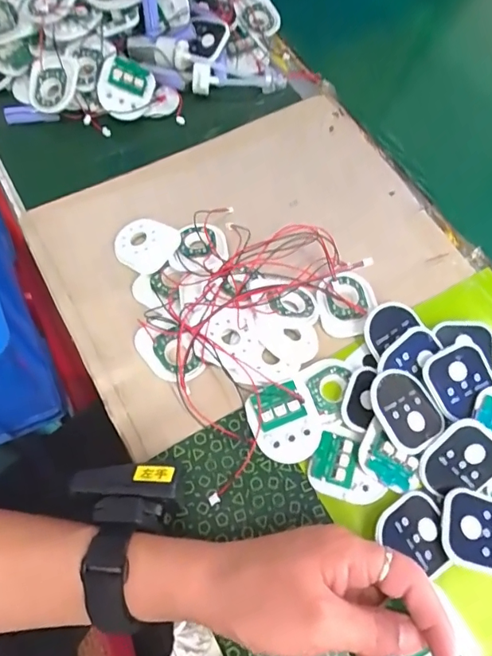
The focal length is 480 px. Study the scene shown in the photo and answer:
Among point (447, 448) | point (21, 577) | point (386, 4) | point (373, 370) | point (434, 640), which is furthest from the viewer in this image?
point (386, 4)

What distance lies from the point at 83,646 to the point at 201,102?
0.59 metres

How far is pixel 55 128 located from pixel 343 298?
356mm

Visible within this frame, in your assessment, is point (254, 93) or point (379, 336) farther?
point (254, 93)

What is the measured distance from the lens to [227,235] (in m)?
0.42

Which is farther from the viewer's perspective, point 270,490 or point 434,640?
point 270,490

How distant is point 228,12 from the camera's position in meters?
0.52

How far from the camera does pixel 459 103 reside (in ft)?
2.68

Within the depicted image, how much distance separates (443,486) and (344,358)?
116 mm

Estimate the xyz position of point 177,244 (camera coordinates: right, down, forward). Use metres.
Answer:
(-0.059, -0.071, 0.409)

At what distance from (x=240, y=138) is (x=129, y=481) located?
0.33 meters

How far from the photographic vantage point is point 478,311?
40.9cm

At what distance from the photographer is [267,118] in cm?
48.0

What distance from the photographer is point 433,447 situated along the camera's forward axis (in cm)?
33.1

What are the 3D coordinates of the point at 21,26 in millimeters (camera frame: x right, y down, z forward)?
(-234, -314, 500)

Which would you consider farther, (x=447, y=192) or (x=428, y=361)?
(x=447, y=192)

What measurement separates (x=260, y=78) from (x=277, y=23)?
0.319ft

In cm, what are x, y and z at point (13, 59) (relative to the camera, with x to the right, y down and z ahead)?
(-25.0, -28.8, 51.4)

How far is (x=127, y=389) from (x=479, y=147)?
792 mm

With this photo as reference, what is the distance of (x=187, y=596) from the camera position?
10.18 inches

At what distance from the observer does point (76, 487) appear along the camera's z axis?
0.997 feet

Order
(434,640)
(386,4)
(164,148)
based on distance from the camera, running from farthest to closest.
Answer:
(386,4) → (164,148) → (434,640)

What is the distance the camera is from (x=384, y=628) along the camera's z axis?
252mm
